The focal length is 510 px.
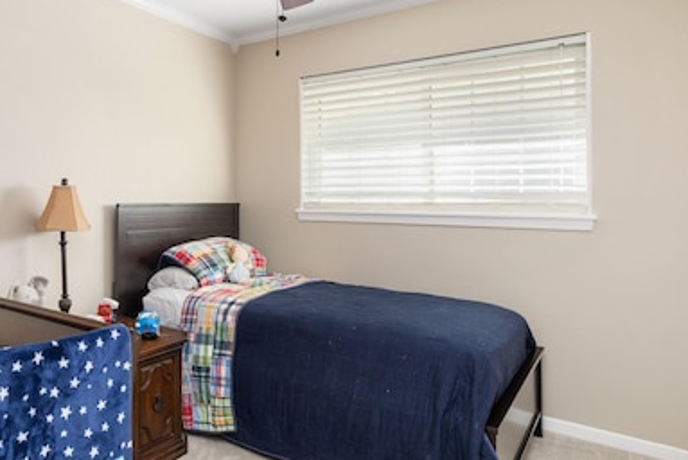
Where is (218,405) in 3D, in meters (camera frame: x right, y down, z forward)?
(-0.64, 0.86, 2.55)

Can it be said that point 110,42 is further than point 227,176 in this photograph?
No

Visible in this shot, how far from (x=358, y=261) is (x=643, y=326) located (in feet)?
4.92

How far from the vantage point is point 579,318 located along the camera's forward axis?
9.61 ft

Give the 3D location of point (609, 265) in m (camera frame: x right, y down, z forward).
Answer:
(1.28, 0.16, 2.85)

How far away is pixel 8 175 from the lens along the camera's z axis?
2219 millimetres

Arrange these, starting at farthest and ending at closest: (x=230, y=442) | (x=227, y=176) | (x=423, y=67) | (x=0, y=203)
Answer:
1. (x=227, y=176)
2. (x=423, y=67)
3. (x=230, y=442)
4. (x=0, y=203)

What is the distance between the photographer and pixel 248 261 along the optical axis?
3321mm

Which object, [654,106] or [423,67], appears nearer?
[654,106]

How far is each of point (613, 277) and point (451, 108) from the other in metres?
1.21

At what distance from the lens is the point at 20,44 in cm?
224

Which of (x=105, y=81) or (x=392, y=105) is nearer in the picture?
(x=105, y=81)

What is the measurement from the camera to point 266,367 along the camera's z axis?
2432mm

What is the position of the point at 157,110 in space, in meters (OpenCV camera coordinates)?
(-1.21, -0.77, 3.12)

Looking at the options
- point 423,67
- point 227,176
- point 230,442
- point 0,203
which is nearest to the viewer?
point 0,203

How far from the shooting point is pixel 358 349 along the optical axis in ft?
7.42

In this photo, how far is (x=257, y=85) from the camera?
12.4 ft

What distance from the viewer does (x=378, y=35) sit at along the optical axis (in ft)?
10.9

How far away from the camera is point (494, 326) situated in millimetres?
2476

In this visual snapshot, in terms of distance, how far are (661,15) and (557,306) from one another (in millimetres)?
1500

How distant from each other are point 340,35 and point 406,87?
1.98ft

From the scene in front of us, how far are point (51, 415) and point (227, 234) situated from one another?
2797 millimetres

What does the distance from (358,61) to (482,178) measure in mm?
1098
